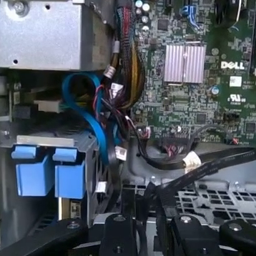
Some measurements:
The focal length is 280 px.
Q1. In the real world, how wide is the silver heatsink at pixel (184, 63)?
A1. 43 mm

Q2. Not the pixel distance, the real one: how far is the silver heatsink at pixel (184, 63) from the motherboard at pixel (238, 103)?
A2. 80 mm

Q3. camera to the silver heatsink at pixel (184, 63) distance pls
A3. 315 mm

